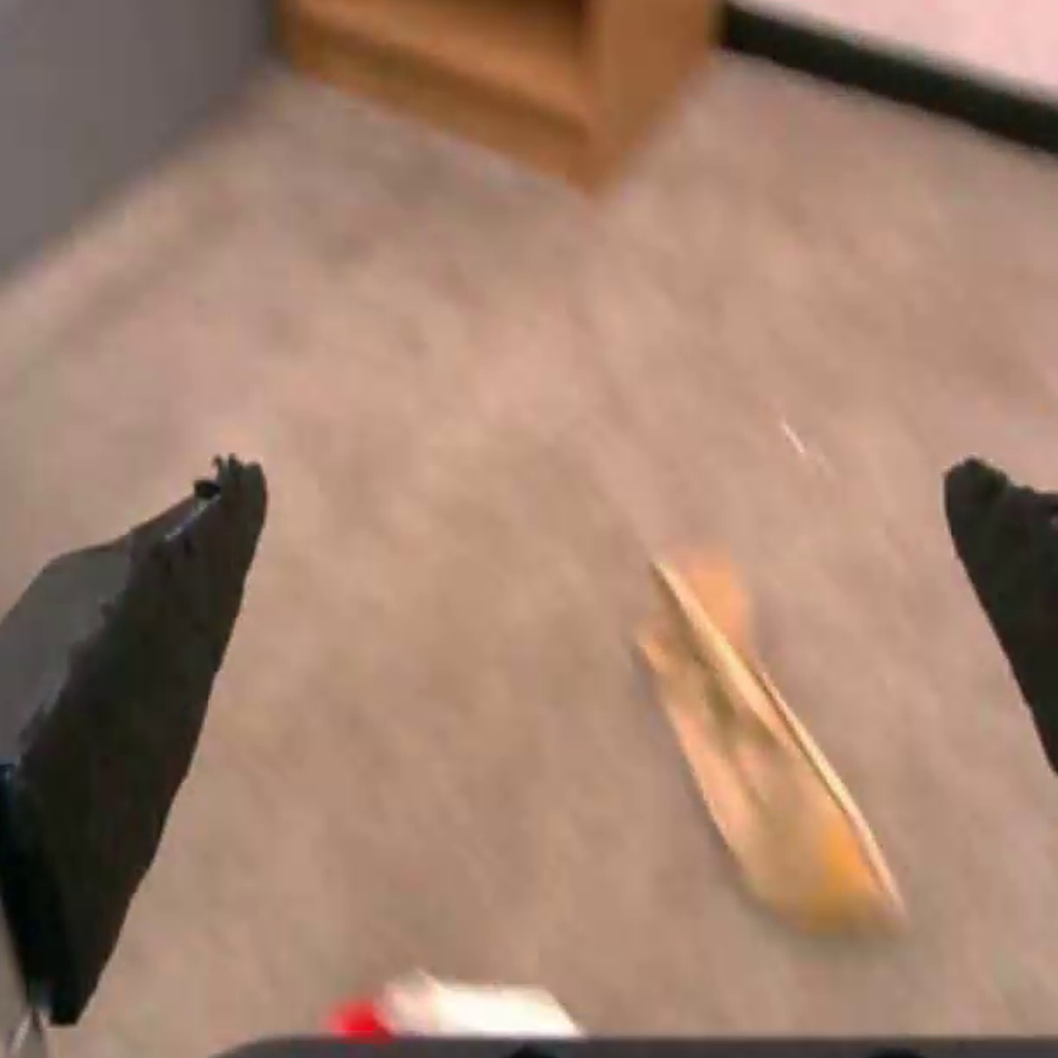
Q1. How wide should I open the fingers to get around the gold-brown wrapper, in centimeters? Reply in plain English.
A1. Side to side, the width of the gold-brown wrapper is about 6.7 cm.

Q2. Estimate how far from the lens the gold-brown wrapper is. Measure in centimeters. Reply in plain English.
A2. The camera's distance to the gold-brown wrapper comes out to 42.5 cm.

